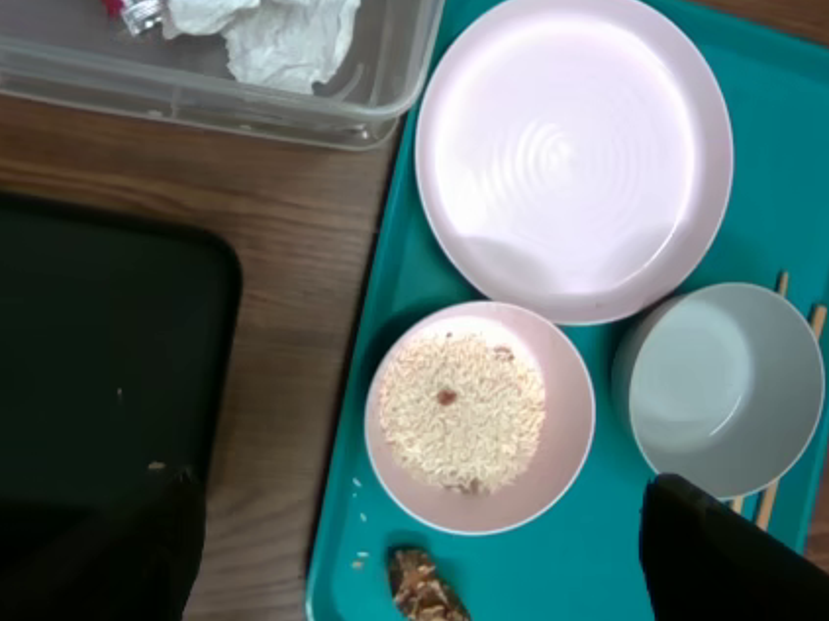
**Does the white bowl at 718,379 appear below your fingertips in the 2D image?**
No.

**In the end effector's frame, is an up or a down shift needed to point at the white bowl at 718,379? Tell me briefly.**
Move down.

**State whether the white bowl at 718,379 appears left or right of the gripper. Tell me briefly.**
The answer is right.

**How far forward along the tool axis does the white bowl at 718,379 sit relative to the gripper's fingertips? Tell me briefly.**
That'd be 0.253 meters.

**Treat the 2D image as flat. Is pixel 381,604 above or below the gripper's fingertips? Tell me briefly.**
In the 2D image, pixel 381,604 is below the gripper's fingertips.

